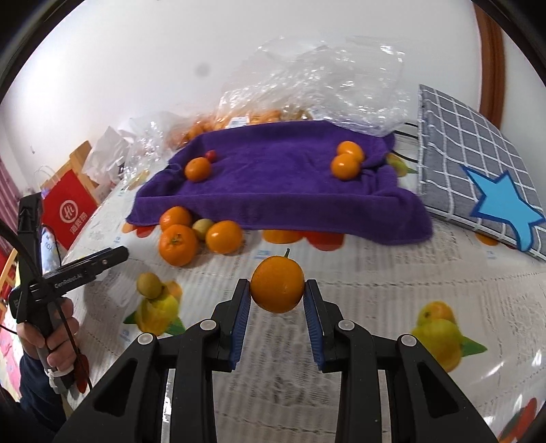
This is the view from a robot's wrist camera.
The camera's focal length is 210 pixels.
> Depth estimate for the greenish fruit at 148,286, please.
A: 0.307 m
B: 0.174 m
B
> Judging from the image, how far is the greenish fruit at 148,286 from the table at 375,272?
A: 0.108 m
B: 0.210 m
B
> Which of the table at 375,272 and the small orange at 277,284 is at the greater distance from the camera?
A: the table
B: the small orange
A
> Estimate depth: point 181,379.
A: 0.193 m
B: 0.095 m
C: 0.046 m
D: 0.023 m
C
